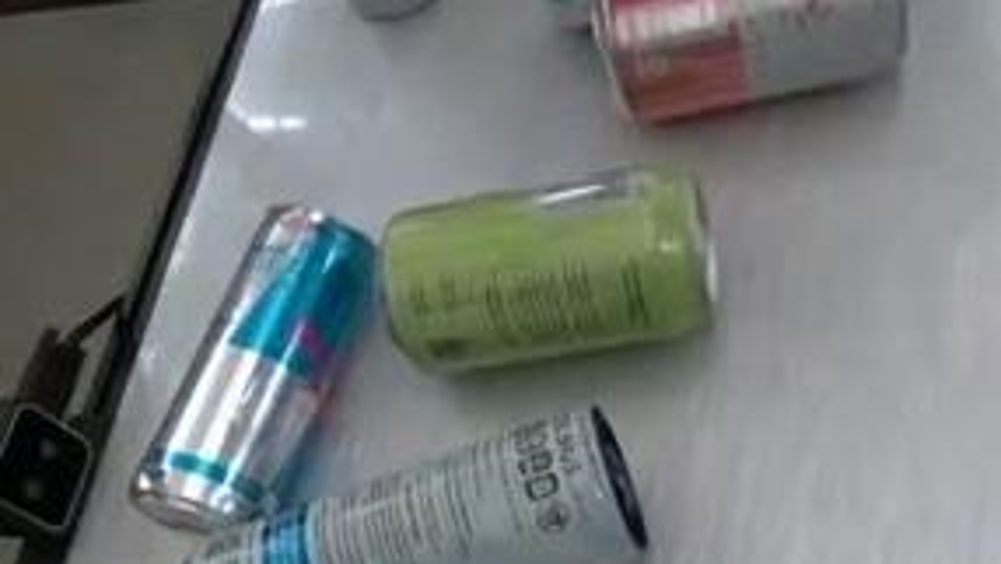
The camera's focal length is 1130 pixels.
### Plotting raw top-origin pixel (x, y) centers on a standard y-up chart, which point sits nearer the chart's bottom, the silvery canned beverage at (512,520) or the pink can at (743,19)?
the pink can

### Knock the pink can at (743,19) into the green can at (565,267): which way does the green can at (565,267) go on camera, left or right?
left

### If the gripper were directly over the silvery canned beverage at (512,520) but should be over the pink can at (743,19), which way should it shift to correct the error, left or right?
right

